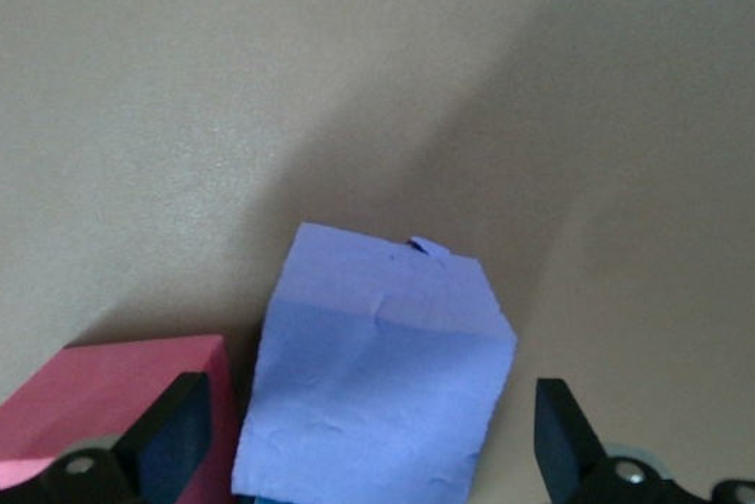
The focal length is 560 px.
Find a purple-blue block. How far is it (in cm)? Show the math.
Position in the image: (389, 344)
Edge pixels: (261, 352), (495, 401)
Size in pixels = sqrt((495 - 261)^2 + (401 - 352)^2) = 239 px
Physical size: about 6.0 cm
Distance = focal length * physical size / size in pixels = 560 * 6.0 / 239 = 14.1 cm
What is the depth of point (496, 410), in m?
0.21
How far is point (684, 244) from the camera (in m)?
0.20
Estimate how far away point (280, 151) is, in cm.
18.3
